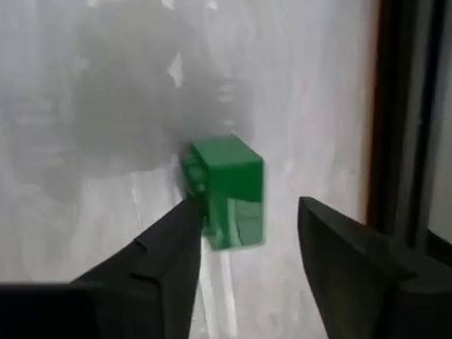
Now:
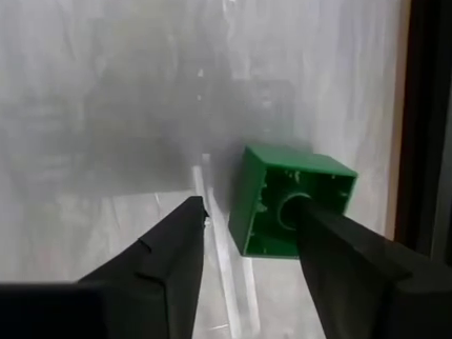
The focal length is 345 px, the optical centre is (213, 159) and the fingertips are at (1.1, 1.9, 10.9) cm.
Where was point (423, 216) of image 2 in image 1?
[388, 211]
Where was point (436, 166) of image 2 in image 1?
[398, 169]
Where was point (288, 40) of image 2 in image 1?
[265, 48]
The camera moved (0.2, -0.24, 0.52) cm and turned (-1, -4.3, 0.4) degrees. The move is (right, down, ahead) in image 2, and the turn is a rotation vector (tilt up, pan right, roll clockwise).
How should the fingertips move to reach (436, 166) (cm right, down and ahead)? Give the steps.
In image 1: (398, 169)
Lens distortion: small
With the camera's turn undone = (398, 169) rotated by (1, 4.3, -0.4) degrees = (433, 162)
Shift in y = 162 − 166 = -4 px, too small to triangulate
Depth by eye ≈ 13.0 cm
Right of the camera = (x − centre x) × depth ÷ focal length = (436 − 213) × 13.0 ÷ 345 = 8.4 cm
Down from the camera = (y − centre y) × depth ÷ focal length = (166 − 159) × 13.0 ÷ 345 = 0.3 cm
Offset = (right, down, depth) − fingertips = (8.4, 0.3, 13.0) − (1.1, 1.9, 10.9) = (7.3, -1.6, 2.1) cm
Would closing now pinch that exact spot? no
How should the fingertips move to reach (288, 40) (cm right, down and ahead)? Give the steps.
In image 1: (265, 48)
Lens distortion: small
With the camera's turn undone = (265, 48) rotated by (1, 4.3, -0.4) degrees = (291, 39)
Shift in x = 291 − 288 = 3 px, too small to triangulate
Depth by eye ≈ 11.8 cm
Right of the camera = (x − centre x) × depth ÷ focal length = (288 − 213) × 11.8 ÷ 345 = 2.6 cm
Down from the camera = (y − centre y) × depth ÷ focal length = (40 − 159) × 11.8 ÷ 345 = -4.1 cm
Offset = (right, down, depth) − fingertips = (2.6, -4.1, 11.8) − (1.1, 1.9, 10.9) = (1.5, -6.0, 0.9) cm
Would closing now pinch that exact spot? no
